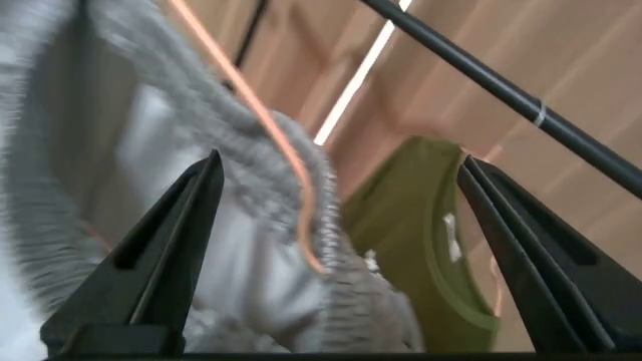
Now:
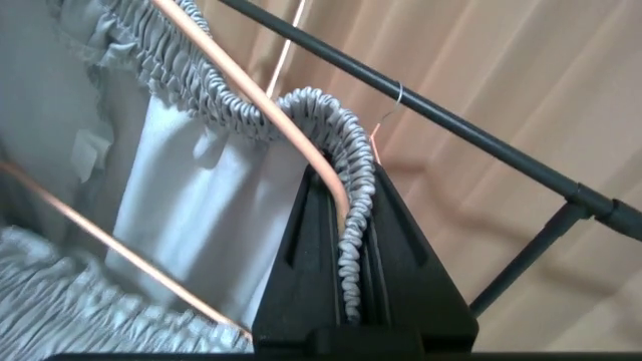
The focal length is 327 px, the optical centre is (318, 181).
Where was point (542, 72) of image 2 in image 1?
out of view
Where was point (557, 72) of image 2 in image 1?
out of view
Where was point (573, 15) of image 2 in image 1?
out of view
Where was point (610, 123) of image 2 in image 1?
out of view
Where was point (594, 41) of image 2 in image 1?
out of view
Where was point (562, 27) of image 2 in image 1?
out of view
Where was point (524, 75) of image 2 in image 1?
out of view
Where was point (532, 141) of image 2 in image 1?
out of view
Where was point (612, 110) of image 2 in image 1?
out of view
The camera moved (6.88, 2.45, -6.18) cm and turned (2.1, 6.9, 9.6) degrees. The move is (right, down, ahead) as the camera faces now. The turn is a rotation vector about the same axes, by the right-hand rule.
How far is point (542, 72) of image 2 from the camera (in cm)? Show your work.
In image 1: out of view, so can't triangulate
Estimated depth ~ 49.6 cm
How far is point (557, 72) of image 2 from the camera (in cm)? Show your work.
In image 1: out of view, so can't triangulate
Estimated depth ~ 49.0 cm
